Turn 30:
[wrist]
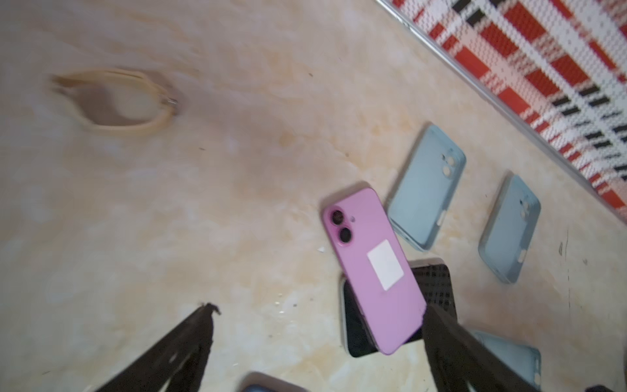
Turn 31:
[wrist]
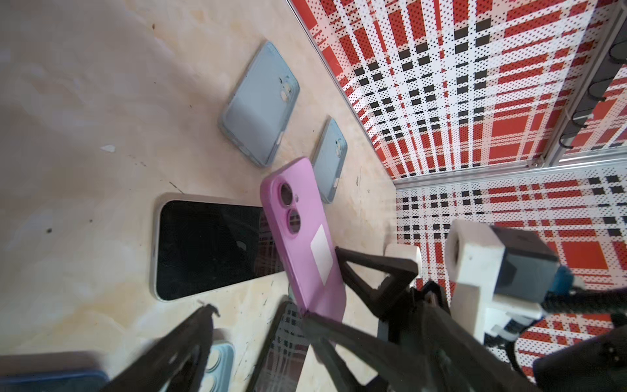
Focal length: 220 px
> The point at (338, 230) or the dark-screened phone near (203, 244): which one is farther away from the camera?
The point at (338, 230).
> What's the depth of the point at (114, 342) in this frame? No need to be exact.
14 centimetres.
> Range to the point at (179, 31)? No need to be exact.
19 centimetres.
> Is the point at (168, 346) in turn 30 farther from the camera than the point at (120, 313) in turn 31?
Nope.
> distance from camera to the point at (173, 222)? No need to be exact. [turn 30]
18 centimetres.
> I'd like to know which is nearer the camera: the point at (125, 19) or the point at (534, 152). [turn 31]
The point at (125, 19).
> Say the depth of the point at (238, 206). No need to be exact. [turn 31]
22 centimetres.
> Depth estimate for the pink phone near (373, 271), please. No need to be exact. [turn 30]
23 centimetres.
